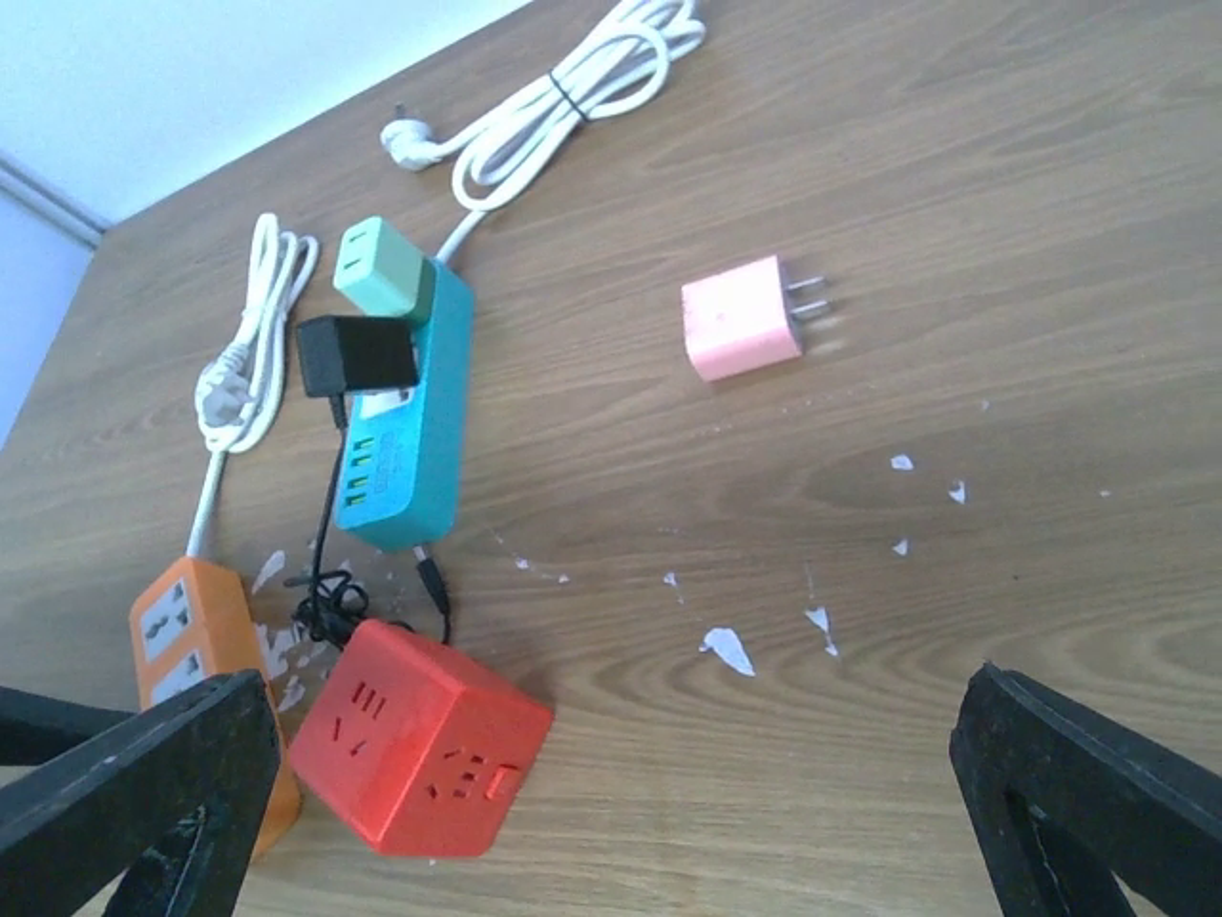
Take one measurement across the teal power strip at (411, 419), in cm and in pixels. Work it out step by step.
Physical size ≈ 15.6 cm
Edges: (387, 551), (440, 263)
Size in pixels = √((440 - 387)² + (551 - 263)²) = 293 px
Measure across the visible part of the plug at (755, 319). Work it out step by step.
Physical size ≈ 4.2 cm
Edges: (740, 267), (769, 364)
Size in pixels = √((769 - 740)² + (364 - 267)²) = 101 px
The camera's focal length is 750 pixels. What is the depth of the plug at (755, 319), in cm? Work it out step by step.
Depth = focal length · physical size / size in pixels = 750 · 4.2 / 101 = 31.2 cm
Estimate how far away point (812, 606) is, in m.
0.261
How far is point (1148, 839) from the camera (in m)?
0.063
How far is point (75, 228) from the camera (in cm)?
78.9
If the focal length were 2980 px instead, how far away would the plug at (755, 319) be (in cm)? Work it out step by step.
Depth = focal length · physical size / size in pixels = 2980 · 4.2 / 101 = 123.9 cm
